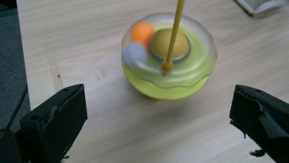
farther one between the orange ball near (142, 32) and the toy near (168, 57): the orange ball
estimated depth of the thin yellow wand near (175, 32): 9 centimetres
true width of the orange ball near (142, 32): 2 centimetres
